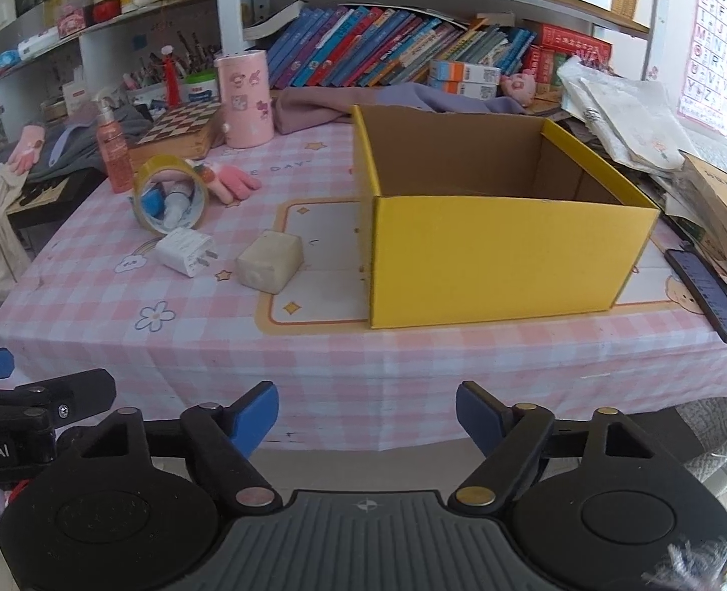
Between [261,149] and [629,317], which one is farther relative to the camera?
[261,149]

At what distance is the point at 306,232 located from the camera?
0.391 meters

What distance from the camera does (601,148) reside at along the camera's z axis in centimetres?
53.1

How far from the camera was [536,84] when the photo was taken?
2.306 ft

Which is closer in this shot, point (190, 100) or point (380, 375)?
point (380, 375)

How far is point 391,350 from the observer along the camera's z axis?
282mm

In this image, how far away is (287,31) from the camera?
0.647m

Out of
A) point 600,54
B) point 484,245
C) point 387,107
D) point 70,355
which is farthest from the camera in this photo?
point 600,54

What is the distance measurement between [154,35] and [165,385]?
3.335 ft

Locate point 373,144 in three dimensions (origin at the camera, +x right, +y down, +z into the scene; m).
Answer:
(0.011, -0.169, 0.396)

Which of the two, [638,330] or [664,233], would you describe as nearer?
[638,330]

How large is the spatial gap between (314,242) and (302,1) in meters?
0.598

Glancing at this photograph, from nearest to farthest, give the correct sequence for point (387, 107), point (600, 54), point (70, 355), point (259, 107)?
1. point (70, 355)
2. point (387, 107)
3. point (259, 107)
4. point (600, 54)

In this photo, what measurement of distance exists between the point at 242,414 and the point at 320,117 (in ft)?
2.140

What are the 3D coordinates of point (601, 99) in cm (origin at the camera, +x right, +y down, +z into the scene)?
(45.0, -37.3, 53.5)

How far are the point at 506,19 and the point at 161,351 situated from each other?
94.8 centimetres

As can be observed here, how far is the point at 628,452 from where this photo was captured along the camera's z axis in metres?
0.064

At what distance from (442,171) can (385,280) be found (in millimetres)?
231

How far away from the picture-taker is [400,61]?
2.302 feet

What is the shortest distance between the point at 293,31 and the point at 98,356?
72.6 cm

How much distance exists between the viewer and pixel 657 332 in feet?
0.953

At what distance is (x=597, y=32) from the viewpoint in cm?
72.2

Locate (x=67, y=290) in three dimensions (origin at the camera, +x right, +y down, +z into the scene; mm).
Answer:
(-332, -6, 324)
